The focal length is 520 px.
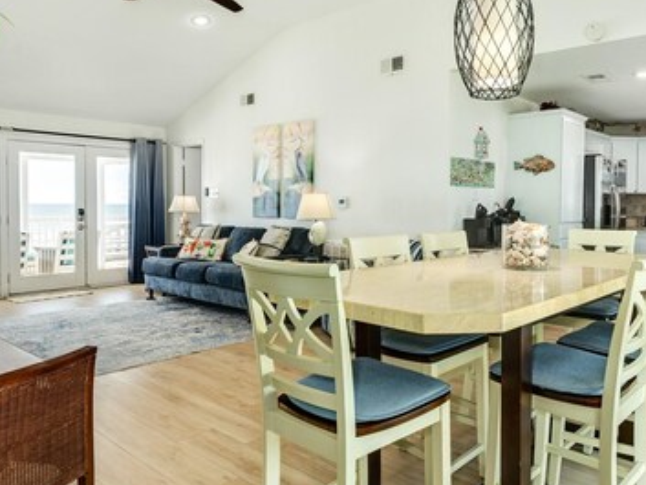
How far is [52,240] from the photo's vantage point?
305 inches

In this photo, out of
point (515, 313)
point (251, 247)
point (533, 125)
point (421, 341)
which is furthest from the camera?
point (251, 247)

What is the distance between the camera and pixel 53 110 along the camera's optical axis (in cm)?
752

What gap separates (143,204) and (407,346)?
6790mm

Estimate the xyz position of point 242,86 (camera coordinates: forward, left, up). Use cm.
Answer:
(725, 101, 209)

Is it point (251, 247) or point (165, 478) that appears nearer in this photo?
point (165, 478)

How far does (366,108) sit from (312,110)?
2.99ft

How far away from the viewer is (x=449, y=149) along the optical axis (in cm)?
463

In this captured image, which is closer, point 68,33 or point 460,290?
point 460,290

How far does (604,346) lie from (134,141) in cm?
748

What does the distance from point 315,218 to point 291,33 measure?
2.42 meters

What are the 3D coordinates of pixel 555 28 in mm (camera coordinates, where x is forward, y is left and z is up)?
(3730, -1805, 1669)

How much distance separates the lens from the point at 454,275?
2.03 metres

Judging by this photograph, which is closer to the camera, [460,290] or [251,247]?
[460,290]

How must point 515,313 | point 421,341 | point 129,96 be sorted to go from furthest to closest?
1. point 129,96
2. point 421,341
3. point 515,313

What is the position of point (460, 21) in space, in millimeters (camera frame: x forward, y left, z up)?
(2121, -589, 947)

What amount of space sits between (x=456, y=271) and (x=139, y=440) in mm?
1871

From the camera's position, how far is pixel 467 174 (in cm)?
477

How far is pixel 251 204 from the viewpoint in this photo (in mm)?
7210

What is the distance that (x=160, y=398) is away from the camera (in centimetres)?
350

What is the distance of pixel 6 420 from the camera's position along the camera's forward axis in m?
1.97

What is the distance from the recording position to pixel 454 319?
51.8 inches

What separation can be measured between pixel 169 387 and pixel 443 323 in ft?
9.13
